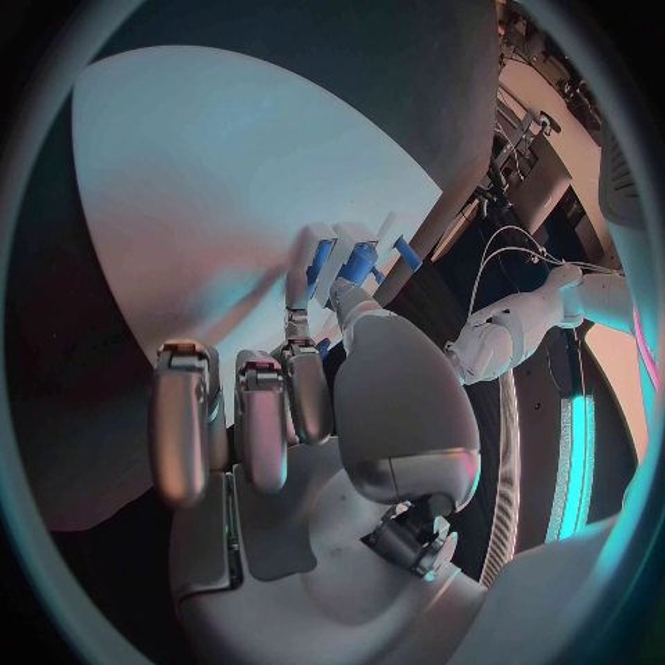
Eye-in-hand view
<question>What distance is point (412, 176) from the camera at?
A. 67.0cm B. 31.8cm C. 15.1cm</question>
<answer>C</answer>
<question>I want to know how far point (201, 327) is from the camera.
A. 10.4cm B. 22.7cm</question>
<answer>A</answer>
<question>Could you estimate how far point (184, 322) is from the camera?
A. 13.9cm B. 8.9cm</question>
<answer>B</answer>
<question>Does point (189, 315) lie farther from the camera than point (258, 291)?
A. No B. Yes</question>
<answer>A</answer>
